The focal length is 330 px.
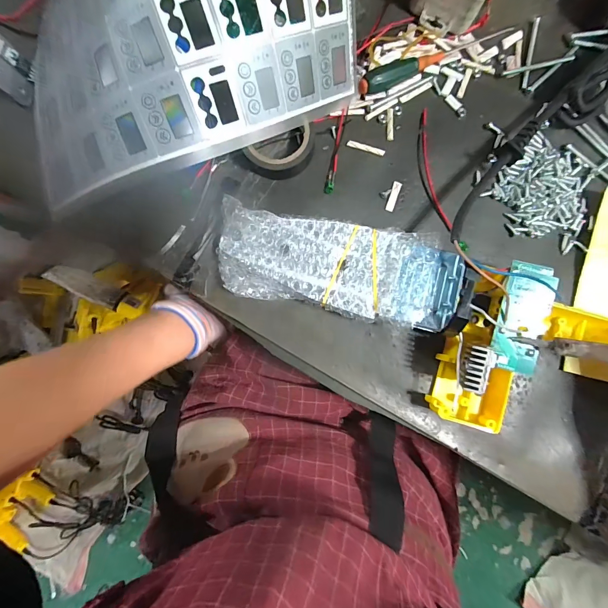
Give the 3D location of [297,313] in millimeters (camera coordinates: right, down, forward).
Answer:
(-5, 8, 263)

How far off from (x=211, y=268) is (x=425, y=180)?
7.53 inches

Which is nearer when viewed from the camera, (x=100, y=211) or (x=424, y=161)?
(x=100, y=211)

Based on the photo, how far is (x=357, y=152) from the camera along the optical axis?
270 mm

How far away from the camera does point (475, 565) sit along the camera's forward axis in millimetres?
1016

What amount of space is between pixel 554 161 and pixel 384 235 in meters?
0.167

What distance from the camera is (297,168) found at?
27.0cm

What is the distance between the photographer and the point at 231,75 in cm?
20.9

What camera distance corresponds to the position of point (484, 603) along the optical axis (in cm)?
100.4

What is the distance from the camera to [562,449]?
0.862ft

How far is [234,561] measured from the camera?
19.2 cm

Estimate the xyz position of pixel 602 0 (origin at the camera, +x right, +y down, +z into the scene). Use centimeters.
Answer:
(25.9, -26.3, 28.2)

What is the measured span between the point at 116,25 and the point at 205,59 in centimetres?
5.5

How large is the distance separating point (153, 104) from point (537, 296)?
0.287 meters

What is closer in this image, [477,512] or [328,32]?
[328,32]

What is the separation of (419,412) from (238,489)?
166mm

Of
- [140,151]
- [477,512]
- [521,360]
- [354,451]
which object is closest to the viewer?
[140,151]

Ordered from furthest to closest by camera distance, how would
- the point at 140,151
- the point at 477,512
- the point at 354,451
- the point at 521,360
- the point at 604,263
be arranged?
1. the point at 477,512
2. the point at 354,451
3. the point at 604,263
4. the point at 521,360
5. the point at 140,151

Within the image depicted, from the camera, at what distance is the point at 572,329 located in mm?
250

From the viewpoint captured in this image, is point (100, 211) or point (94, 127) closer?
point (94, 127)

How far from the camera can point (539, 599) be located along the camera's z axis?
98.7cm

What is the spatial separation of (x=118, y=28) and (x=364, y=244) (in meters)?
0.205

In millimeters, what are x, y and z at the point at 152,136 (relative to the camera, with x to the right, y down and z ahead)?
(-98, -108, 210)
